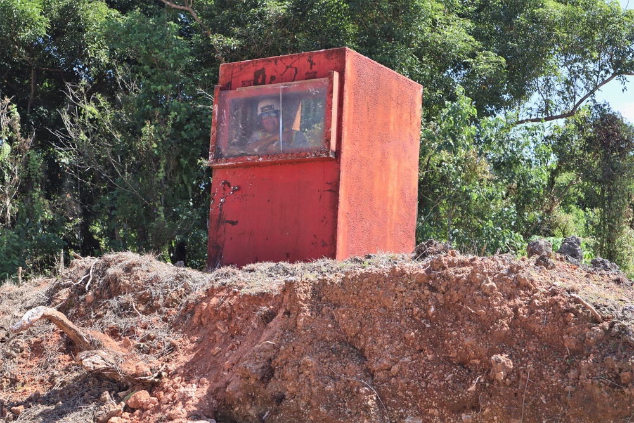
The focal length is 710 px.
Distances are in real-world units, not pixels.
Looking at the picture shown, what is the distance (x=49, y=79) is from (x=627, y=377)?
11641mm

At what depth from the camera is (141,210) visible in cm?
1042

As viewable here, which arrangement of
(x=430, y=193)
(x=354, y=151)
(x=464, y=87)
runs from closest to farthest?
(x=354, y=151), (x=430, y=193), (x=464, y=87)

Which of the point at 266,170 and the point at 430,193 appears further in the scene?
the point at 430,193

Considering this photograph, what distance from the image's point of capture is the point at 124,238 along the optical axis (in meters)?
10.6

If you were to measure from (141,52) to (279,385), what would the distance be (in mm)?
7640

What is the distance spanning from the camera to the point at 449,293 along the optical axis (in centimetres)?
472

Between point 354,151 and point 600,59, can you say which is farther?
point 600,59

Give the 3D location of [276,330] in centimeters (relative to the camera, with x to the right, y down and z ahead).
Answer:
(-29, 85, 505)

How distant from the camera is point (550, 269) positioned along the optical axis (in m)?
5.12

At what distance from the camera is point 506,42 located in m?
13.4

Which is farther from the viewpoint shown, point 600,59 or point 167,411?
point 600,59

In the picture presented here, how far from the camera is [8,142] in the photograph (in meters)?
11.5

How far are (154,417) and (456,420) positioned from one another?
2.05 meters

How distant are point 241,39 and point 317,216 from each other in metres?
5.69

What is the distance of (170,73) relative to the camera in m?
10.9

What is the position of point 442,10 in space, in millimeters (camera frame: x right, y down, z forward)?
(2231, -3563, 12531)

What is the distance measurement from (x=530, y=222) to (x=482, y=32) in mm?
4117

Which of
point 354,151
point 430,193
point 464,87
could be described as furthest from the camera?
point 464,87

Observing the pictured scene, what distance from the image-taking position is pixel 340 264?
5.82 meters

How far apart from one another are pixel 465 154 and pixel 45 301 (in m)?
5.96

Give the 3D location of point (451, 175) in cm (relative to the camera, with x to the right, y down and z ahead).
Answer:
(186, -49, 973)

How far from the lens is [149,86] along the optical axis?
10953 millimetres
